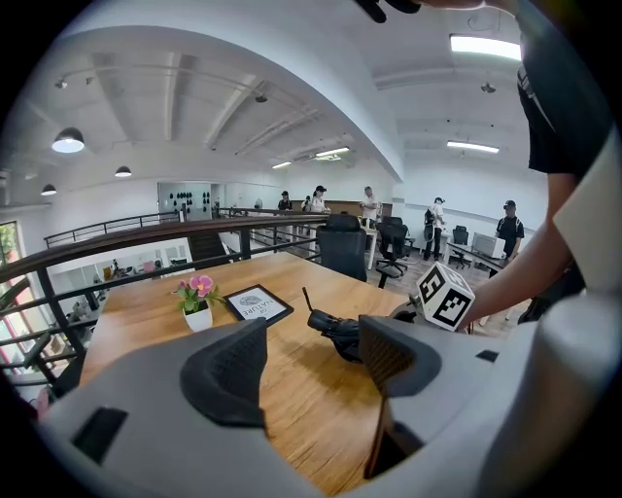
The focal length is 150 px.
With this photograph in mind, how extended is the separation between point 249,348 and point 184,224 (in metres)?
0.849

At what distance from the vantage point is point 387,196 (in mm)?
4264

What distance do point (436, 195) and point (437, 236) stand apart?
4.084 ft

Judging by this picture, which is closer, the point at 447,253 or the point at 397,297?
the point at 397,297

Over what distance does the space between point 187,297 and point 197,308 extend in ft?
0.160

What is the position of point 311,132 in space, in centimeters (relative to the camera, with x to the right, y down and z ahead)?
(-1.3, -326.2, 356.1)

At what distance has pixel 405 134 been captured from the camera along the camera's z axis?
2892 millimetres

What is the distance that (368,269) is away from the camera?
2.649m

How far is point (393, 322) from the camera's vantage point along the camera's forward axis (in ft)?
0.234

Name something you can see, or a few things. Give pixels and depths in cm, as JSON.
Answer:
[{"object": "umbrella", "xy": [330, 326], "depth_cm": 26.9}]

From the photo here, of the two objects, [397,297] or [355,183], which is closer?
[397,297]

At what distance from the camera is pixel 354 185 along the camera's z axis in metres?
4.793

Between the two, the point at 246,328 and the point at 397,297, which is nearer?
the point at 246,328

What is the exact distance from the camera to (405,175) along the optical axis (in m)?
3.740

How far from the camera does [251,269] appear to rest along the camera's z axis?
0.694 metres

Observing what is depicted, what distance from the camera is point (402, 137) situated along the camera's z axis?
3040mm

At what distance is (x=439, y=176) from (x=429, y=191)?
20.82 inches

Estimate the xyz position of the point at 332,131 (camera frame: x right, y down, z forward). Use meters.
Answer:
(0.576, -3.181, 3.412)
